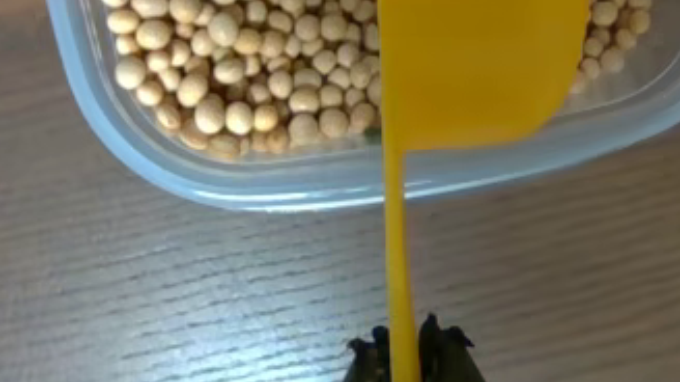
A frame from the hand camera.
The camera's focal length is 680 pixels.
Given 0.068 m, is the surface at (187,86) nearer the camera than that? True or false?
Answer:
false
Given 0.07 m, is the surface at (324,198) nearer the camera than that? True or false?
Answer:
false
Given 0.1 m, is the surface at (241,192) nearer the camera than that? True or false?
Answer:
false
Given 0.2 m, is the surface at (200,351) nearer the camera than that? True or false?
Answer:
false
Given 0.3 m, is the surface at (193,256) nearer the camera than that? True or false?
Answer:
true
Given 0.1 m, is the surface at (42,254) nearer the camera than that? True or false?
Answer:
false
